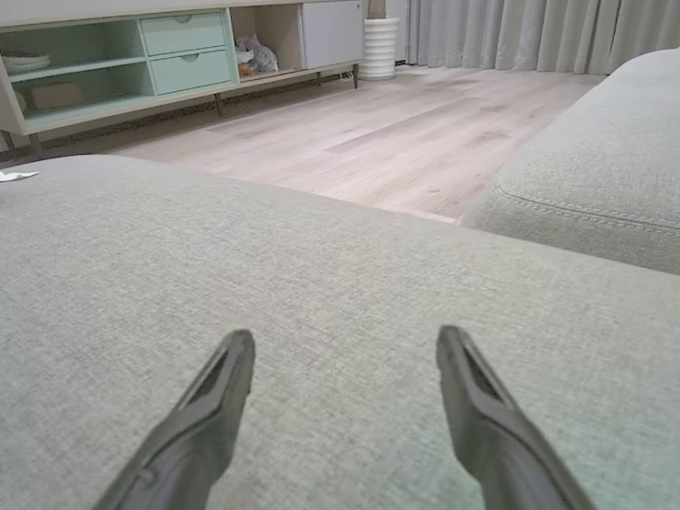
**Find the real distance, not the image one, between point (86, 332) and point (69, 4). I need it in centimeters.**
233.5 cm

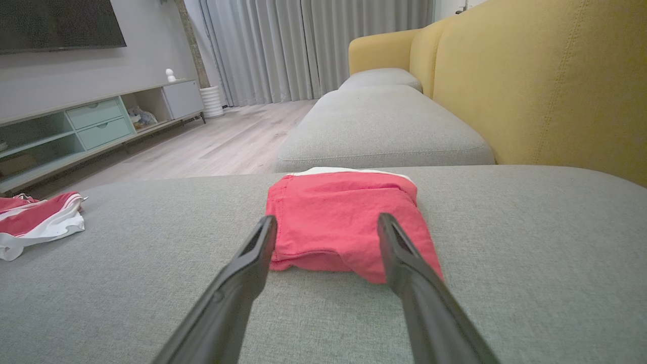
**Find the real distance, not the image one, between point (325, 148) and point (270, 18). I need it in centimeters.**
344.3 cm

